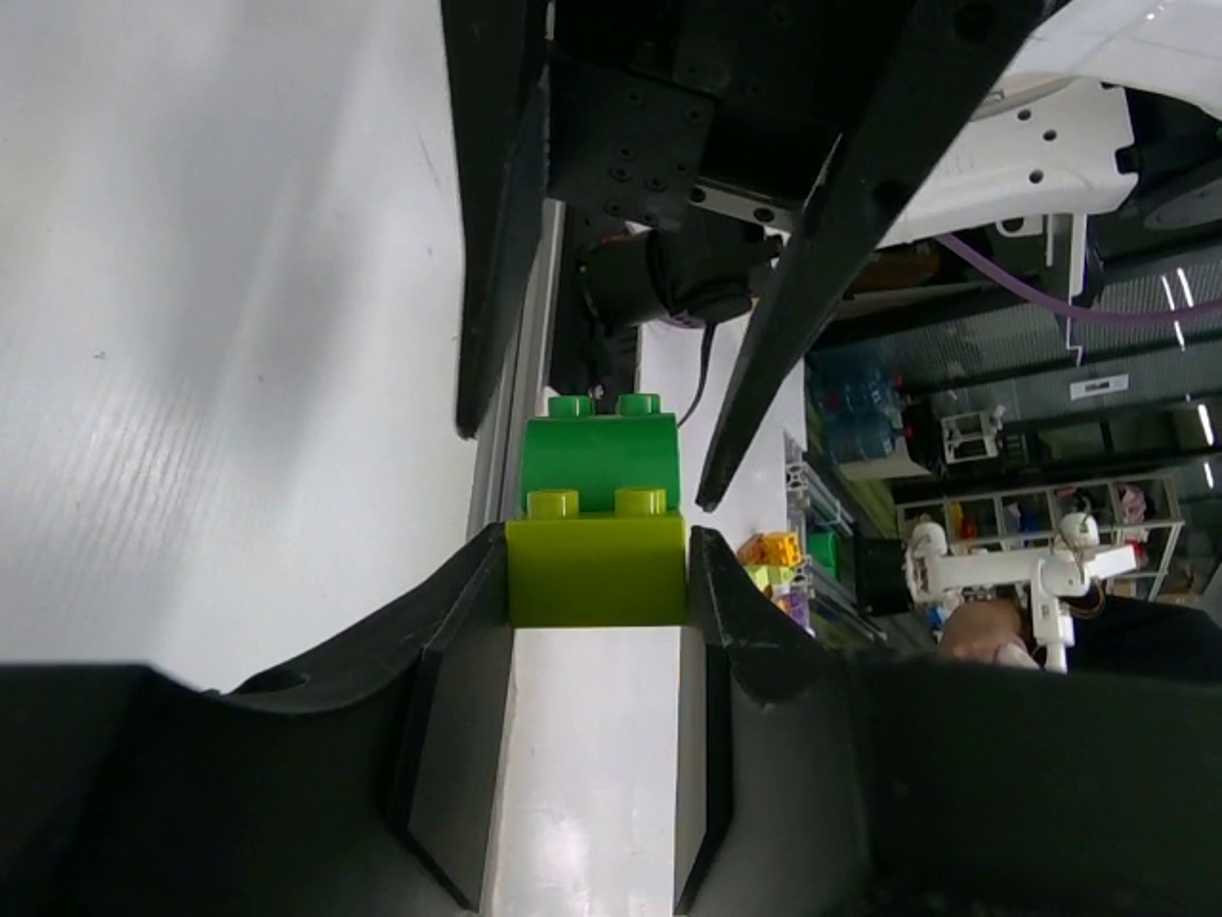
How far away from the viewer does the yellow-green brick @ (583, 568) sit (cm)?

13.3 centimetres

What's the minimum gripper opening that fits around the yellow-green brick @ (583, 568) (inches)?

0.8 inches

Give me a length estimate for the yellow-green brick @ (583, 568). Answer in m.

0.031 metres

